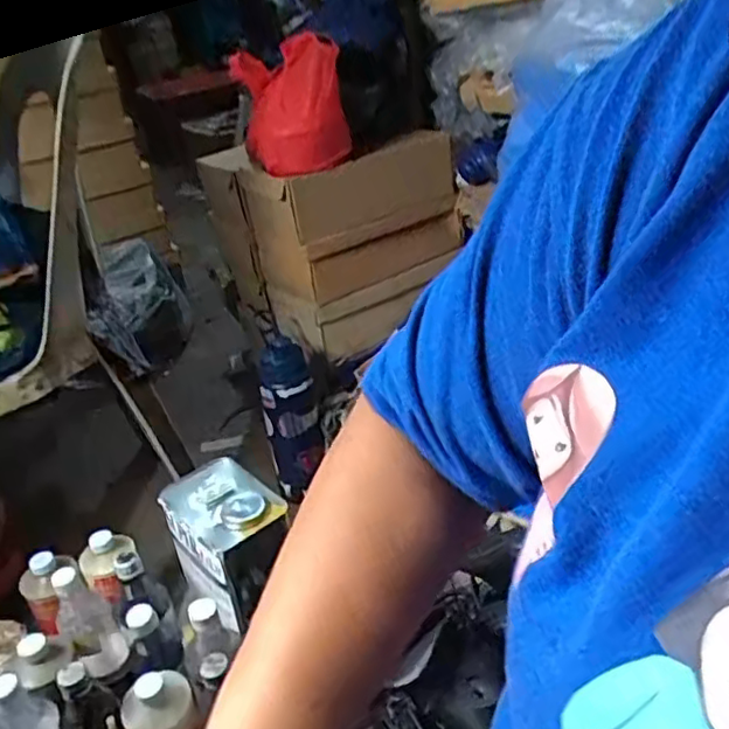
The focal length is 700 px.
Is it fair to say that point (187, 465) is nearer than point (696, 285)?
No

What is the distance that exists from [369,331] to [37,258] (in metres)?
0.53

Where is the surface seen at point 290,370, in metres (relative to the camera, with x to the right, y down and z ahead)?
(-0.117, 0.010, 1.115)

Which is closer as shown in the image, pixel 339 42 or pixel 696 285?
pixel 696 285

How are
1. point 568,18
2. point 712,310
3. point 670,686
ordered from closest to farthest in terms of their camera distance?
point 670,686 → point 712,310 → point 568,18

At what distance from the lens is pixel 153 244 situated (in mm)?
1844

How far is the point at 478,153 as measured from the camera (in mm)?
1143

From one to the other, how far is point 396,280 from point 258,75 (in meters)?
0.40

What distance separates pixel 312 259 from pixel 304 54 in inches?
11.70

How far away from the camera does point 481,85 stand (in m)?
1.15

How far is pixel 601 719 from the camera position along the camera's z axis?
6.87 inches

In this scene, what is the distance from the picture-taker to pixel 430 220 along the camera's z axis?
3.979 feet

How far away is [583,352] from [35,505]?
1443 millimetres

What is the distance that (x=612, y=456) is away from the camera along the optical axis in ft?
0.64

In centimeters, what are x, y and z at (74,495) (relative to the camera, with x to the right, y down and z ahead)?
(-59.9, 27.1, 145.4)

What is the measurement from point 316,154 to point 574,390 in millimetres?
900

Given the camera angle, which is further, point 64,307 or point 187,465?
point 187,465

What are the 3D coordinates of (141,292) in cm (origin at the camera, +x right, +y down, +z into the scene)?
(-50.8, -16.4, 160.8)

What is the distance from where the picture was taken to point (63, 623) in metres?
0.89

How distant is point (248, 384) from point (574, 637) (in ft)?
4.59

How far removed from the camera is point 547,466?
0.691ft

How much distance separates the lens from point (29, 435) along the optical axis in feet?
4.57

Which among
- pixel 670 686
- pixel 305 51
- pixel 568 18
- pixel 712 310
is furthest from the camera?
pixel 305 51
